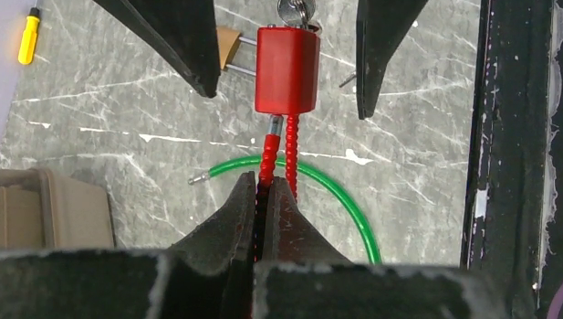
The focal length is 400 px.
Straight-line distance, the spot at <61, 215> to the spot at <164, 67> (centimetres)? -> approx 24 cm
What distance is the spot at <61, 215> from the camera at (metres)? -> About 0.46 m.
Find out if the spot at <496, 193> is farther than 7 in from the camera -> yes
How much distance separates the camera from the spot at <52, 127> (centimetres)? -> It's roughly 62 cm from the lens.
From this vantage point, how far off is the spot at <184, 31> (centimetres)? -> Its depth is about 14 cm.
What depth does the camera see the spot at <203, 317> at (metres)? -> It's about 0.05 m away.
